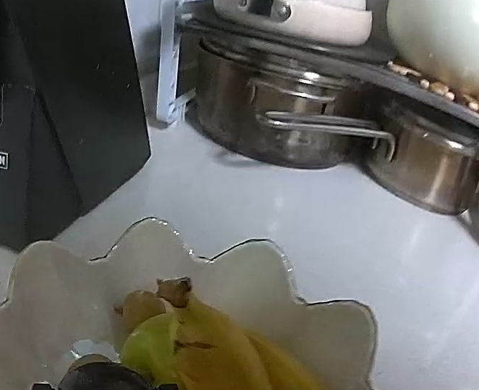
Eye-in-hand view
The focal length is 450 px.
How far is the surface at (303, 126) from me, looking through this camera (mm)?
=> 388 millimetres
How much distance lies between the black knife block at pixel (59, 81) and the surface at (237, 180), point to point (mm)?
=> 211 millimetres
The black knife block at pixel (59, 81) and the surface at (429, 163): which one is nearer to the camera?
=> the black knife block at pixel (59, 81)
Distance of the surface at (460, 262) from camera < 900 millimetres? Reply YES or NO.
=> YES
